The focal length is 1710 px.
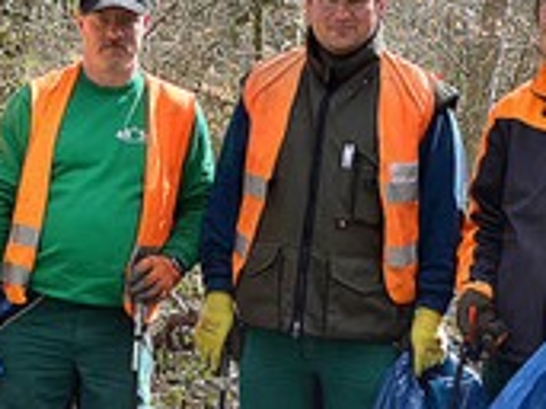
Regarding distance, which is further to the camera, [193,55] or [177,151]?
[193,55]

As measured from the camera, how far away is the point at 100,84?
480cm

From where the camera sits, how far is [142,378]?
483 cm

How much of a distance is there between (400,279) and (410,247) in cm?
9

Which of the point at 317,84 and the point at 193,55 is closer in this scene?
the point at 317,84

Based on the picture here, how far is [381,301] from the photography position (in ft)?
15.0

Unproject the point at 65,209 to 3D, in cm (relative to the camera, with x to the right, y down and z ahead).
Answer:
(-58, 1, 472)

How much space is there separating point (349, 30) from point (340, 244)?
57 centimetres

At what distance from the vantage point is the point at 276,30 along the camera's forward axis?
1056 centimetres

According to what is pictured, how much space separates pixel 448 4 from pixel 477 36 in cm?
56

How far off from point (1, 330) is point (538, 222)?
1522 millimetres

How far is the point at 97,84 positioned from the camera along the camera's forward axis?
15.8 ft

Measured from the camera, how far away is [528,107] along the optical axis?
4486 mm

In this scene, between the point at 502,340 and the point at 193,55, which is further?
the point at 193,55

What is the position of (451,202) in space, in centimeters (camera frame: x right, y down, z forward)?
(48, 0, 460)

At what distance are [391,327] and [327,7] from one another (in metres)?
0.87

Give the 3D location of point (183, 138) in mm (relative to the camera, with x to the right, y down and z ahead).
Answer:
(-255, -186, 4857)

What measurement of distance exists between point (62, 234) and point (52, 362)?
1.19ft

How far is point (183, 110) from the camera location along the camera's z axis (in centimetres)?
486

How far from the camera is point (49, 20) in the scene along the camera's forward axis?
34.3ft

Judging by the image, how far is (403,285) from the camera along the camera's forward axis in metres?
4.58
